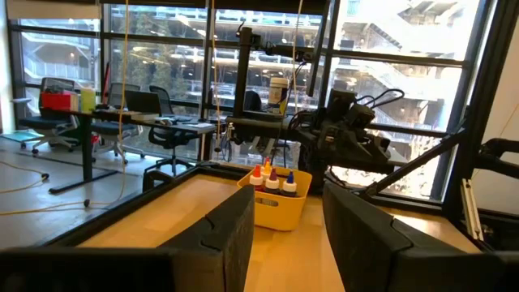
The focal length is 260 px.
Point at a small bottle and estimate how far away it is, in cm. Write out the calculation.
Location: (289, 190)
Edge pixels: (289, 174), (289, 196)
Size in the image = 196 - 174 = 22 px
True size: about 4.3 cm
Depth = focal length * true size / size in the image = 260 * 4.3 / 22 = 50.8 cm
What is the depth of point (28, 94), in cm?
377.9
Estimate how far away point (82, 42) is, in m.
3.584
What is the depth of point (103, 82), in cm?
357.6
